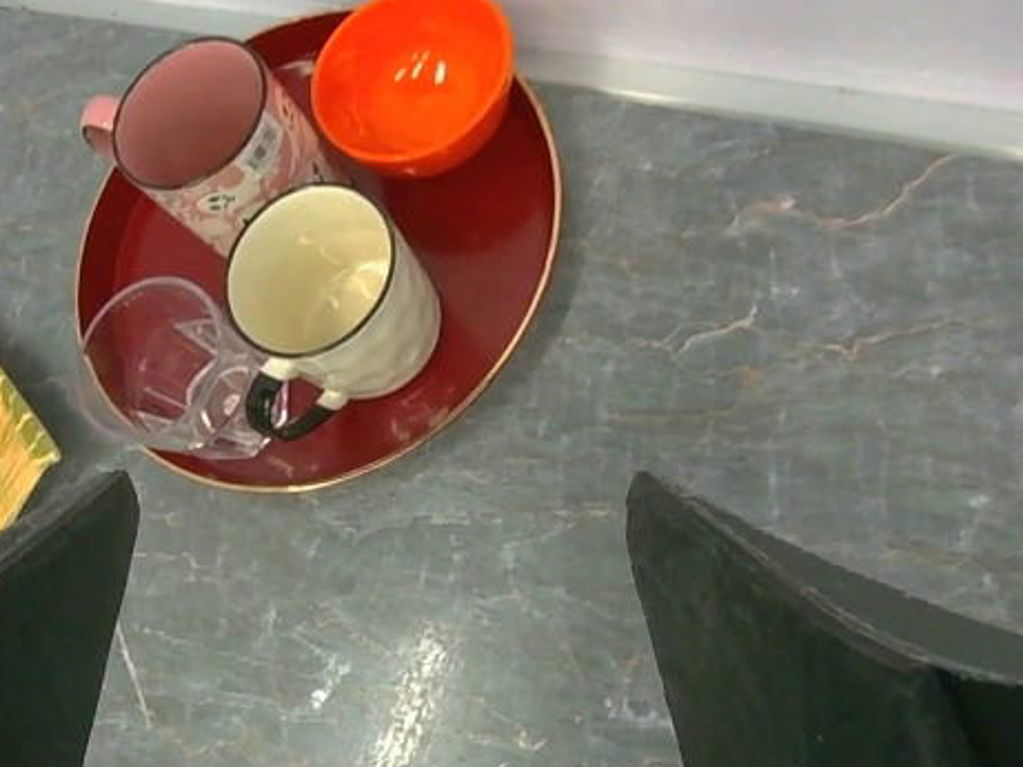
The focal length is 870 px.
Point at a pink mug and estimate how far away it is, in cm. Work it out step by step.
Position in the image: (205, 131)
Opposite edges: (154, 62), (252, 215)
Apparent size = sqrt((252 - 154)**2 + (215 - 62)**2) = 182 px
True size ~ 9.3 cm
Distance = focal length * true size / apparent size = 870 * 9.3 / 182 = 44.5 cm
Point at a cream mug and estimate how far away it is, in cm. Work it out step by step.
Position in the image: (333, 298)
Opposite edges: (268, 205), (362, 398)
Apparent size = sqrt((362 - 268)**2 + (398 - 205)**2) = 215 px
True size ~ 10.8 cm
Distance = focal length * true size / apparent size = 870 * 10.8 / 215 = 43.7 cm
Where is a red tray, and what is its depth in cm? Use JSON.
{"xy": [480, 225], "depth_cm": 47.7}
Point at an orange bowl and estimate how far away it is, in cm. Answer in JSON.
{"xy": [411, 80], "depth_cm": 48.5}
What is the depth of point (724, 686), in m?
0.106
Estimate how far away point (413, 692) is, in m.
0.418
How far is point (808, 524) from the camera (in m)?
0.381
